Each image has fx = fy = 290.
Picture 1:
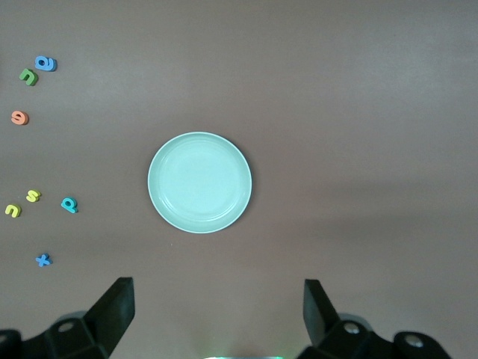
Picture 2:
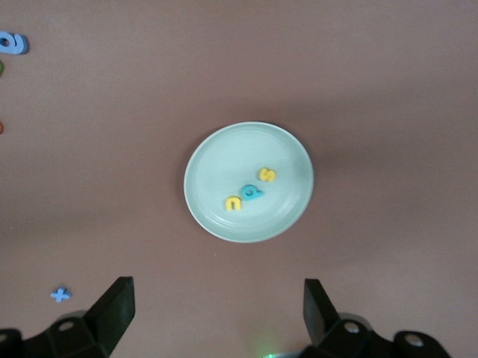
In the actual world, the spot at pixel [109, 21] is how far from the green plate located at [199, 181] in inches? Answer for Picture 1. It comes to 13.2 inches.
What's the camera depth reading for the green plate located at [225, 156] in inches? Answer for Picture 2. The green plate located at [225, 156] sits about 17.4 inches away.
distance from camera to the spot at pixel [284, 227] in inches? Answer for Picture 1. Roughly 23.4 inches from the viewpoint.
